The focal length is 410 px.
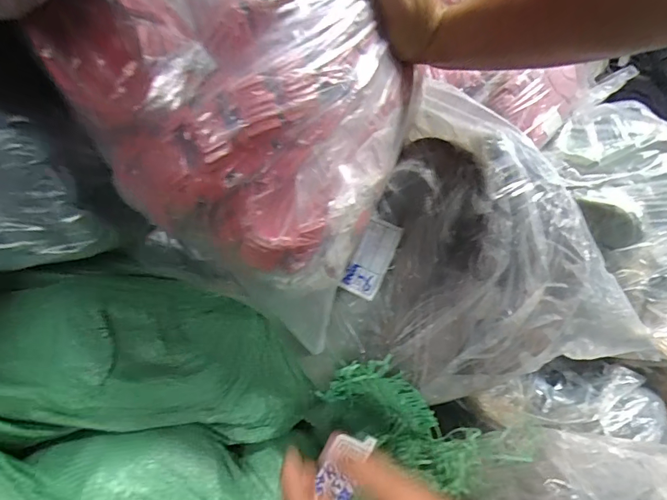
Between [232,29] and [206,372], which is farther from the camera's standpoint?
[206,372]

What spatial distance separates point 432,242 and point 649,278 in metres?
0.29

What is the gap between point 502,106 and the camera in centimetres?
50.6

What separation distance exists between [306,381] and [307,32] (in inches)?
13.92

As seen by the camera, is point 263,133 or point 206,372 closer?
point 263,133

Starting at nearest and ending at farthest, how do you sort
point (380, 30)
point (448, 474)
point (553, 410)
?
1. point (448, 474)
2. point (380, 30)
3. point (553, 410)

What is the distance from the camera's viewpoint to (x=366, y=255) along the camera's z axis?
0.38 metres

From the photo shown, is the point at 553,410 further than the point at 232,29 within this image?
Yes

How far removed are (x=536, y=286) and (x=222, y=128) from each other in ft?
1.03

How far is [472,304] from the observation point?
384mm

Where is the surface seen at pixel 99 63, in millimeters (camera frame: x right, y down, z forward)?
(-156, -124, 276)

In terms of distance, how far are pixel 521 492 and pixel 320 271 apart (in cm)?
21.9

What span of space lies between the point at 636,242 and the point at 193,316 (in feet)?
1.64

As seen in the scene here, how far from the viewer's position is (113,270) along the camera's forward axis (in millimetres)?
420

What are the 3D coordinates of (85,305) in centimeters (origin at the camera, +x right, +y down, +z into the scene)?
(-22.3, 5.0, 37.2)

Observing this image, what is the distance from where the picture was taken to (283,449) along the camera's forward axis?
1.411 feet

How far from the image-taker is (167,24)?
26.7 cm

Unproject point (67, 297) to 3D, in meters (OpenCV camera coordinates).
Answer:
(-0.240, 0.043, 0.373)

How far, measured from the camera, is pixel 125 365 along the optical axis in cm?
37.0

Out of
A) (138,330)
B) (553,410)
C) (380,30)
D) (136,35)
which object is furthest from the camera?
(553,410)

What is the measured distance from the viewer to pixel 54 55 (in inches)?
10.84

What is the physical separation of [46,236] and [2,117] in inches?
3.42

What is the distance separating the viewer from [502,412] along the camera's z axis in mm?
458
